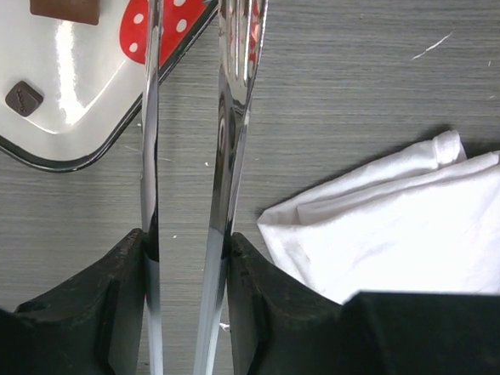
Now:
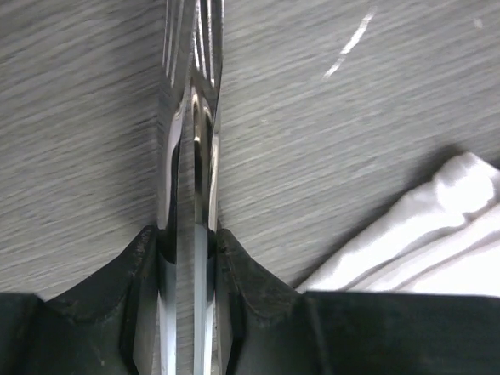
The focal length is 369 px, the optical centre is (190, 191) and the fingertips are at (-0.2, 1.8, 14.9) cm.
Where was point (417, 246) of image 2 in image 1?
[406, 176]
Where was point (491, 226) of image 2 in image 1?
[450, 174]
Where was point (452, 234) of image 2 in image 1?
[428, 173]
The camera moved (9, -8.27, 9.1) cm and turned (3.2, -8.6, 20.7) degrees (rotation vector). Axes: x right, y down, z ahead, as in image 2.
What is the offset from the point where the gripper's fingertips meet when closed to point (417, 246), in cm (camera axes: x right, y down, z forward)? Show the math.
In image 1: (406, 176)
Lens distortion: small
Corrected for the turn = (406, 176) rotated by (-3.2, 8.6, -20.7) degrees = (467, 102)
Disparity in y = 102 - 246 = -144 px
Pixels from centre = 102 - 191 = -89 px
Depth = (focal length · move down - pixels from centre · move ahead) / disparity = (369 · (-8.27) - (-89) · 9.1) / (-144) = (-3051.63 - (-809.9)) / (-144) = -2241.73 / (-144) = 15.6 cm
Right of the camera = (x - centre x) · depth / focal length = (417 - 190) · 15.6 / 369 = 9.6 cm
Down from the camera = (y - centre y) · depth / focal length = (246 - 191) · 15.6 / 369 = 2.3 cm
From the fingertips = (right, down, depth) - fingertips = (9.6, 2.3, 15.6) - (-0.2, 1.8, 14.9) = (9.8, 0.5, 0.7) cm
Would closing now pinch that exact spot? no
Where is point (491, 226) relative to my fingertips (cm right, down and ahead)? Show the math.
In image 1: (450, 174)
Lens distortion: small
Corrected for the turn = (450, 174) rotated by (-3.2, 8.6, -20.7) degrees = (516, 81)
Disparity in y = 81 - 226 = -145 px
Pixels from centre = 81 - 191 = -110 px
Depth = (focal length · move down - pixels from centre · move ahead) / disparity = (369 · (-8.27) - (-110) · 9.1) / (-145) = (-3051.63 - (-1001)) / (-145) = -2050.63 / (-145) = 14.1 cm
Right of the camera ≈ 11.7 cm
Down from the camera ≈ 1.4 cm
From the fingertips = (right, down, depth) - fingertips = (11.7, 1.4, 14.1) - (-0.2, 1.8, 14.9) = (11.9, -0.4, -0.8) cm
Would closing now pinch that exact spot? no
